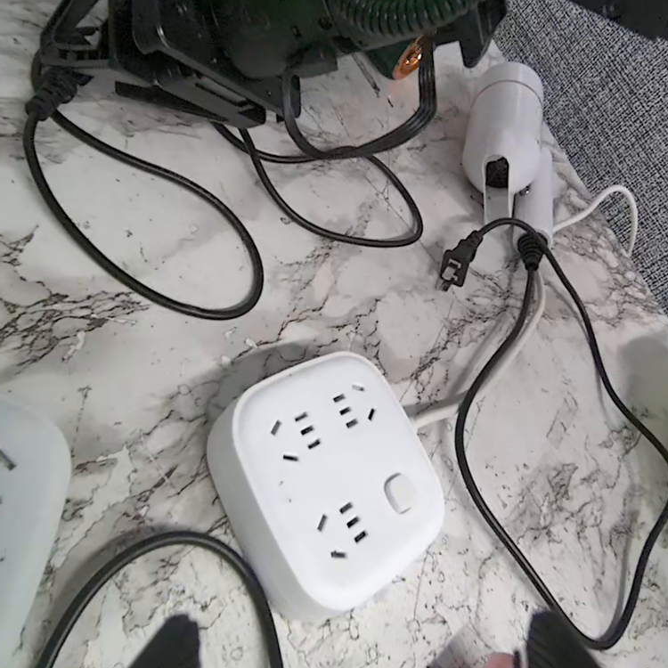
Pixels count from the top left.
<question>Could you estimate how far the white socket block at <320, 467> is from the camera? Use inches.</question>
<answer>Somewhere near 10.0 inches.</answer>
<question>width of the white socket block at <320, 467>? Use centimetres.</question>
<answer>It's about 9.6 centimetres across.</answer>
